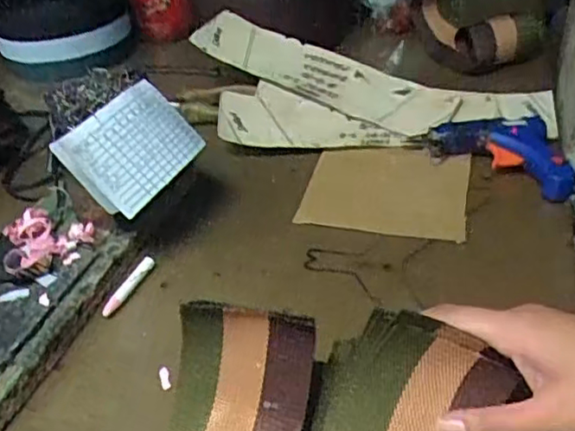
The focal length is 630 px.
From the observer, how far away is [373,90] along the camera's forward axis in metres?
0.65

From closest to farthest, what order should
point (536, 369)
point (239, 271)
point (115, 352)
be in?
point (536, 369) < point (115, 352) < point (239, 271)

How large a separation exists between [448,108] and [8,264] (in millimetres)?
434

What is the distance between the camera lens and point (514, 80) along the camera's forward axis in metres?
0.77

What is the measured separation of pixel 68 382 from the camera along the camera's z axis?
1.308 feet

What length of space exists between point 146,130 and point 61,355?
0.17 meters

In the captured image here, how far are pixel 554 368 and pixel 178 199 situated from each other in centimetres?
33.3

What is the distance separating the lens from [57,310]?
0.42 metres

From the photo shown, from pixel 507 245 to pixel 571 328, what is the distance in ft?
0.58

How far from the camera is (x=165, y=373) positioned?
399 millimetres

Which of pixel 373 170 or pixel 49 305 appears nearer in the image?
pixel 49 305

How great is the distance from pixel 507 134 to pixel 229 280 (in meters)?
0.28

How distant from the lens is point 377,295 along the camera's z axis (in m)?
0.45

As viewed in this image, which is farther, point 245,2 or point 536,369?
point 245,2

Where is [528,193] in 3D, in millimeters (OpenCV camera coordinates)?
(195, -18, 518)

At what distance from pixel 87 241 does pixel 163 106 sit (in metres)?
0.12

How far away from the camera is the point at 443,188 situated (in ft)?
1.80

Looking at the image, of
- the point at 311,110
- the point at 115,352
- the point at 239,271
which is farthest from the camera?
the point at 311,110

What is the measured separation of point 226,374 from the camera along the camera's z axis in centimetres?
34.4

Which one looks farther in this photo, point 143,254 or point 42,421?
point 143,254

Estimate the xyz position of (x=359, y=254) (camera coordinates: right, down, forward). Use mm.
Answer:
(54, 30, 478)

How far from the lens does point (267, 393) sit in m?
0.34

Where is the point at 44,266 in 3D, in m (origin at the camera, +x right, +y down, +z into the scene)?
(-0.177, 0.037, 0.452)
